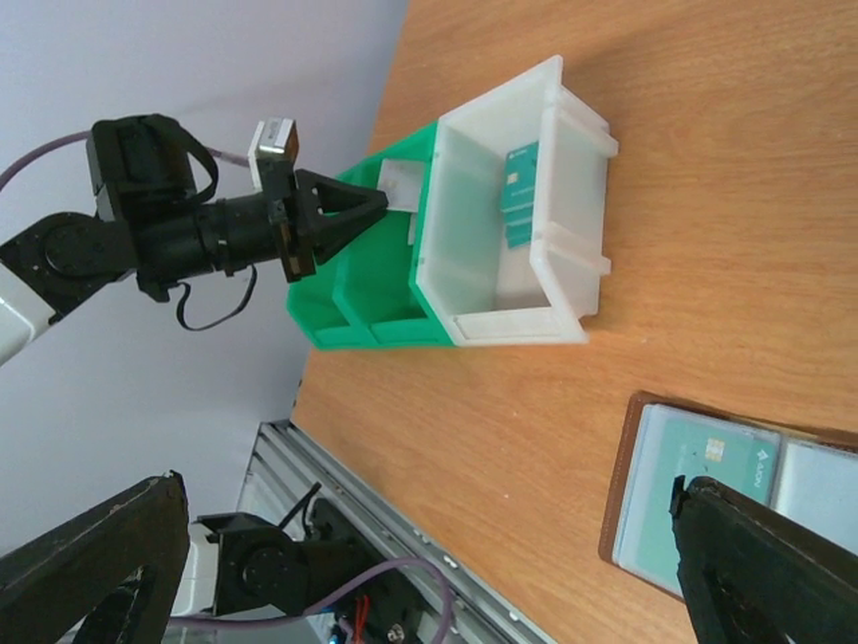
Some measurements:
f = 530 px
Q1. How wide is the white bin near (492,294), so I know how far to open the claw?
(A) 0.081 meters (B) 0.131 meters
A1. (B)

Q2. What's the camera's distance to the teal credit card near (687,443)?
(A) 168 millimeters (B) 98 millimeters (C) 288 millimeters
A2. (C)

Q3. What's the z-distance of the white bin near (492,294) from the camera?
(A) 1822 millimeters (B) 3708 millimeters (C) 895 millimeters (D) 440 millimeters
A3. (D)

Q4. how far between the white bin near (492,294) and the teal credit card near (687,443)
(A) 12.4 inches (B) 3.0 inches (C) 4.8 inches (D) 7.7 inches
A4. (D)

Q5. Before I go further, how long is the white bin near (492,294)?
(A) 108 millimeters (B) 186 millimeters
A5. (B)

